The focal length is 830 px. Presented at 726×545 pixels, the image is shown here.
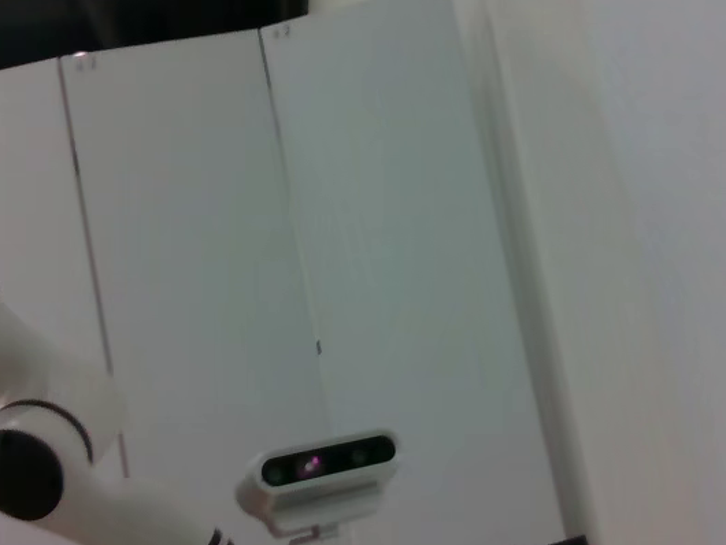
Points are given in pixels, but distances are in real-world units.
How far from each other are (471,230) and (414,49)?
34.2cm

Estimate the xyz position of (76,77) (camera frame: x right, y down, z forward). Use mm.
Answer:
(-509, -347, 1506)

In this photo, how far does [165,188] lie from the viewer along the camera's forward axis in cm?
149.3

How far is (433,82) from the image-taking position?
1.468m

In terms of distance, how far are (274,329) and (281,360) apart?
0.187ft

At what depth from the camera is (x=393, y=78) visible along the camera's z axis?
1.483m

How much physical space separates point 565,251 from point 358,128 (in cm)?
44.8

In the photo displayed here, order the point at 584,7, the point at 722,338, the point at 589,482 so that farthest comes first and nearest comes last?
the point at 589,482, the point at 584,7, the point at 722,338

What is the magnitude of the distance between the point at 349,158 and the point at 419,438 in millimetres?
508

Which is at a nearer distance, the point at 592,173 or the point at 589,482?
the point at 592,173

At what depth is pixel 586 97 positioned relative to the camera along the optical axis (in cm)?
109.1

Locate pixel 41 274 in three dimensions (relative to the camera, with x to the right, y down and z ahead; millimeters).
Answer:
(-558, 4, 1469)

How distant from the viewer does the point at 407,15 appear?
4.904 ft

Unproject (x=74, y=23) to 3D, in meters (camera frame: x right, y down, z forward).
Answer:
(-1.295, -1.118, 3.820)

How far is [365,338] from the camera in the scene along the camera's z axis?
144.6 centimetres

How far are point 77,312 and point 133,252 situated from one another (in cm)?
14.1

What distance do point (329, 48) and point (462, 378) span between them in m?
0.640

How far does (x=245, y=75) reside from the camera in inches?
60.14

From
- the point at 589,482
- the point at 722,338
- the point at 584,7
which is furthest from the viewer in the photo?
the point at 589,482

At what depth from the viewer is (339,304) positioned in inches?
57.46

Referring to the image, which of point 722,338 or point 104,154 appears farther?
point 104,154

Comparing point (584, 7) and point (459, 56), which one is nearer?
point (584, 7)

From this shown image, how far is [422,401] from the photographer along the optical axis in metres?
1.418
